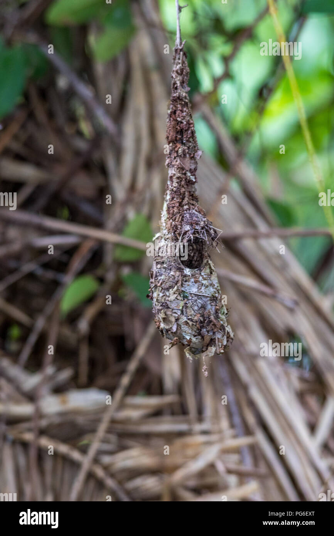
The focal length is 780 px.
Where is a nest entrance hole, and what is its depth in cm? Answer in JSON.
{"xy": [193, 254], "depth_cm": 86.3}
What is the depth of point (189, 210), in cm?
83.6
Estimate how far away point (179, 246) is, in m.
0.853
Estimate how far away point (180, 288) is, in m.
0.878
